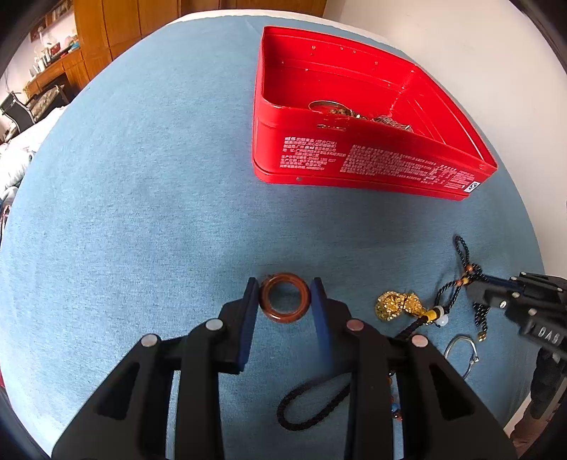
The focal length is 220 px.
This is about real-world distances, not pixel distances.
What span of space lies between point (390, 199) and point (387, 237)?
0.04m

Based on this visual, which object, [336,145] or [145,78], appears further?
[145,78]

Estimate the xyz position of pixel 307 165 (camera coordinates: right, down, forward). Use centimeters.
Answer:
(1.6, -4.6, 14.4)

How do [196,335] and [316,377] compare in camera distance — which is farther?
[316,377]

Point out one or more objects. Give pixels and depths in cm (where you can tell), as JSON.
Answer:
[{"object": "red tin box", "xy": [354, 159], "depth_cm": 13.9}, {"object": "brown ring", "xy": [283, 317]}, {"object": "thin silver bangle", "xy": [460, 353]}, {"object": "blue cloth", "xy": [141, 212], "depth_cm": 13.3}]

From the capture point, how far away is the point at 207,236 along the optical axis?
0.14 metres

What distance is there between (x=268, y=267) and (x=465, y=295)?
183mm

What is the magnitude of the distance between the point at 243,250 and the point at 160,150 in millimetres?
120

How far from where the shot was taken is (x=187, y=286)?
0.12 metres

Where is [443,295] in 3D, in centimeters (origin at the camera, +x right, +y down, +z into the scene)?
(13.4, 5.3, 14.2)

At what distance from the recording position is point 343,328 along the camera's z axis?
7.7cm

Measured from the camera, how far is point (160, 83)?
0.21 metres

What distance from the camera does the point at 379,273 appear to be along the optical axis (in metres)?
0.14

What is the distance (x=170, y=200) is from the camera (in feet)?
0.46

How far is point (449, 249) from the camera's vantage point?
163mm

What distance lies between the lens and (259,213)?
0.15 meters

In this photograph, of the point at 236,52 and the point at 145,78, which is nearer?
the point at 145,78

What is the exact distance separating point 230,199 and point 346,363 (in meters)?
0.12
